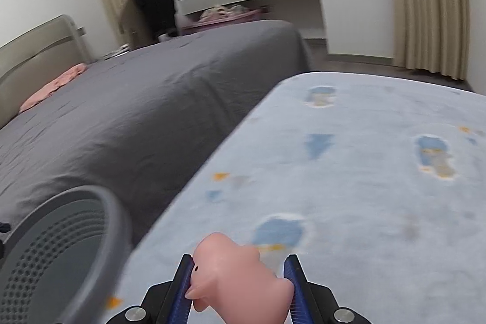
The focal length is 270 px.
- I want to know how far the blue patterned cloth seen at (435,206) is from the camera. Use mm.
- 204 mm
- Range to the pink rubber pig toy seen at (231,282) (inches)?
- 3.7 in
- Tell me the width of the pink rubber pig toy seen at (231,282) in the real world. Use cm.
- 2.8 cm
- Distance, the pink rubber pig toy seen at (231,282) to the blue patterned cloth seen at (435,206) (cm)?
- 21.8 cm
